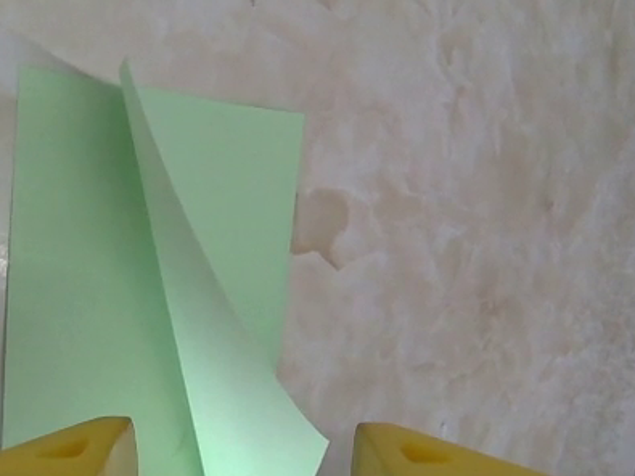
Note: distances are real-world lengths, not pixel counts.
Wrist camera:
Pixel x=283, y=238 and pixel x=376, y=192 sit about 5.6 cm from each other.
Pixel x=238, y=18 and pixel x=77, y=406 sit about 12.1 cm from each other.
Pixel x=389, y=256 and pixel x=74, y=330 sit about 14.5 cm from each other.
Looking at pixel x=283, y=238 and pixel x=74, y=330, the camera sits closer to pixel x=74, y=330.
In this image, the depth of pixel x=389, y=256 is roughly 27.0 cm.
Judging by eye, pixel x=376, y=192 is 25.7 cm from the camera.
